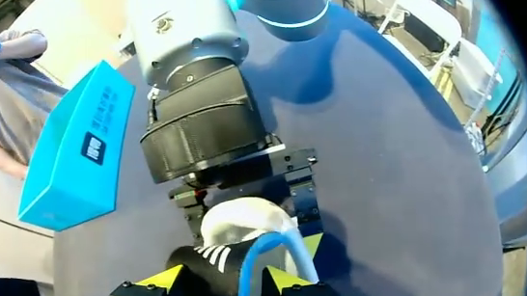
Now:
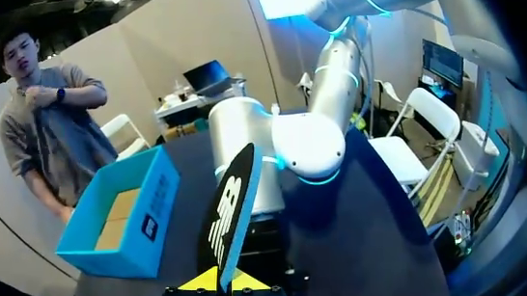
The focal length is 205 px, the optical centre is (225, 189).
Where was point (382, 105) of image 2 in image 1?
[367, 8]
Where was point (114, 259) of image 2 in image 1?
[56, 199]
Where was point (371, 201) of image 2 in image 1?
[377, 70]
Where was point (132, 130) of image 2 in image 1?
hidden
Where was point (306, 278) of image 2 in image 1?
[310, 159]
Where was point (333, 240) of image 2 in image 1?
[338, 114]
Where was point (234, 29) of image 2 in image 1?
out of view
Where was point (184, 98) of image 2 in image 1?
hidden
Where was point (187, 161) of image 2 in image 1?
hidden
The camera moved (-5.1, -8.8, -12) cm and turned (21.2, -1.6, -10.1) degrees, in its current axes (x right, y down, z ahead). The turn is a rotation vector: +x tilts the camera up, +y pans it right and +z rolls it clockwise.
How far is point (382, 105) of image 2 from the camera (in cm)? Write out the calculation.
Same point in image 1: (367, 8)
Lens distortion: too large to triangulate
Depth by eye ~ 125.6 cm
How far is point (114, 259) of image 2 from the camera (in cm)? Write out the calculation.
Same point in image 1: (56, 199)
Lens distortion: too large to triangulate
Depth by eye ~ 37.7 cm
